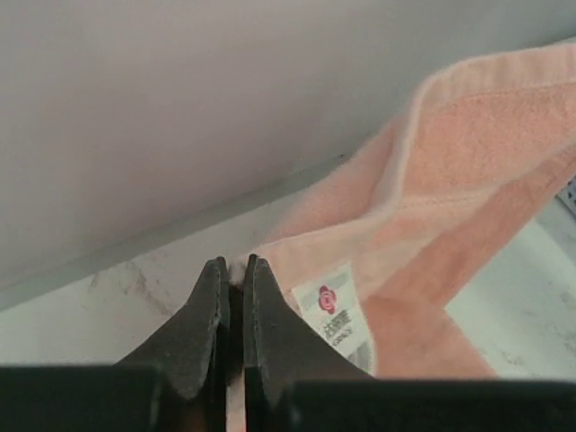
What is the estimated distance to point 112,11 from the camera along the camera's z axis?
0.264 m

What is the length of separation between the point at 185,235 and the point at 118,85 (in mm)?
203

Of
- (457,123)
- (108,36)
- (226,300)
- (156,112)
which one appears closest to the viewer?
(226,300)

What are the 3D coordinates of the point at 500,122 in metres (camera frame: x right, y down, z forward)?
(0.100, -0.045, 0.262)

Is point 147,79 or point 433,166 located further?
point 147,79

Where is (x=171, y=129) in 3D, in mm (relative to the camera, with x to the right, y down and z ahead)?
(-83, -62, 375)

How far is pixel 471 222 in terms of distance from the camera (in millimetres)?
289

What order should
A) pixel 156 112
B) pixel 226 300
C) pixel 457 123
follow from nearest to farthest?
1. pixel 226 300
2. pixel 457 123
3. pixel 156 112

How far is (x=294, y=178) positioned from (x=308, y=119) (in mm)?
90

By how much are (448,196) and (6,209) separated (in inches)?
10.83

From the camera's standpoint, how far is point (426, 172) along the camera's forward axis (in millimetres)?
258

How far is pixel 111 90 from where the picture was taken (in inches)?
12.17

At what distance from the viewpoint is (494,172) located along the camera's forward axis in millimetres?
272

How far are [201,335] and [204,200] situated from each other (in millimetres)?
405

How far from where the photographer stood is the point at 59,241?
0.410 meters

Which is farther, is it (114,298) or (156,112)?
(114,298)

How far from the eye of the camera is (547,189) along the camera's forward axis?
29.5 centimetres

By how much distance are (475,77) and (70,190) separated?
0.269m

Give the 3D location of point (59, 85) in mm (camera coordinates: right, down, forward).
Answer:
(-125, -72, 283)

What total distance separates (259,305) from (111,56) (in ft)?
0.750

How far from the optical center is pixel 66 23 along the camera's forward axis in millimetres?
254

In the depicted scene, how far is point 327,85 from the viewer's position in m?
0.449

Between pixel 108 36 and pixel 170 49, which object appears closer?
pixel 108 36
